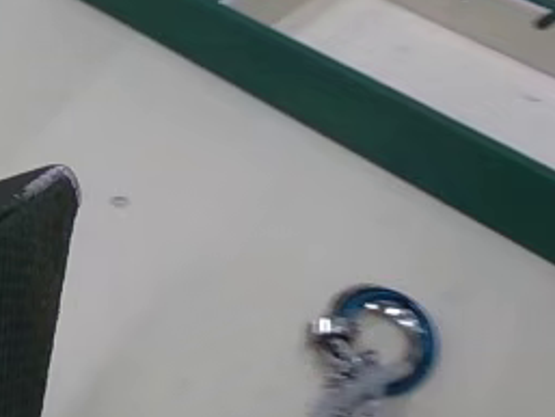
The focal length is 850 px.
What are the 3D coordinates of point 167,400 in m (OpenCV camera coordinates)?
(-0.020, 0.036, 0.162)

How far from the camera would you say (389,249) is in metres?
0.18

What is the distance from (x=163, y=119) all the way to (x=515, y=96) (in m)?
0.09

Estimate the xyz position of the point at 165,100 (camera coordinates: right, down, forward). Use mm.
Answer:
(-29, -28, 217)

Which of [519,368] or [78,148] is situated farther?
[78,148]

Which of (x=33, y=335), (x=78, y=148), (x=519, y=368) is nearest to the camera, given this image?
(x=33, y=335)

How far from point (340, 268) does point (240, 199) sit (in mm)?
29

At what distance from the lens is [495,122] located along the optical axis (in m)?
0.20

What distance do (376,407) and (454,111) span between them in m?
0.08

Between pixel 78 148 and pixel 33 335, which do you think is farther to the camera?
pixel 78 148

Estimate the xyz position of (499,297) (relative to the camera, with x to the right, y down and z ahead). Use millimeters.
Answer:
(46, 18, 174)

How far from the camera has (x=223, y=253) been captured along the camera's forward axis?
0.603ft

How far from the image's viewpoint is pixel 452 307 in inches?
6.80

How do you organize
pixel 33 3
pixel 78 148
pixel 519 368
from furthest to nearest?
pixel 33 3
pixel 78 148
pixel 519 368

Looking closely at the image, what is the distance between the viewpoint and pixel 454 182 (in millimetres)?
186

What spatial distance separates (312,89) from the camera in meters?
0.20

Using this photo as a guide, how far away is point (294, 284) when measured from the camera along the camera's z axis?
177mm

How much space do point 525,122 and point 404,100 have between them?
0.04m

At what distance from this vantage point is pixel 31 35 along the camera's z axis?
23.6 centimetres

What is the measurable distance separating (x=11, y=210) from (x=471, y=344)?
0.356 ft

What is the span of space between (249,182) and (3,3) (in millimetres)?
104

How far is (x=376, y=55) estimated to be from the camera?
221 millimetres

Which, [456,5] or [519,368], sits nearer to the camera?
[519,368]
